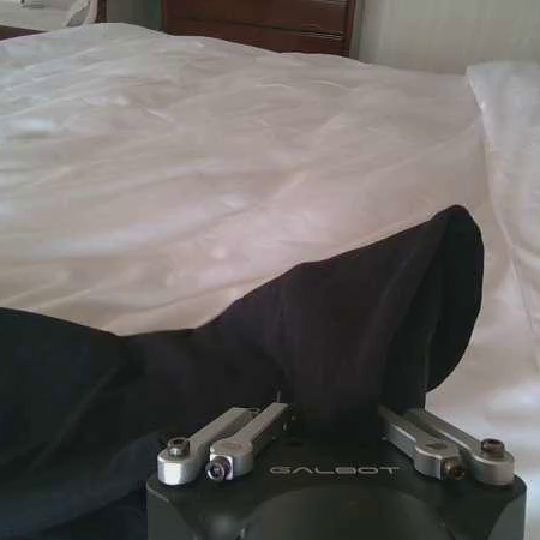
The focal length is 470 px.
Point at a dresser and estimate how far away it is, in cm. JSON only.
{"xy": [273, 24], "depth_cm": 268.5}
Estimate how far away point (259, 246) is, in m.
0.491
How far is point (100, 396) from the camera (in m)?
0.284
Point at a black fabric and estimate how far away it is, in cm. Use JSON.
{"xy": [46, 414], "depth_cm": 27.9}
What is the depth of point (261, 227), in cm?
51.6
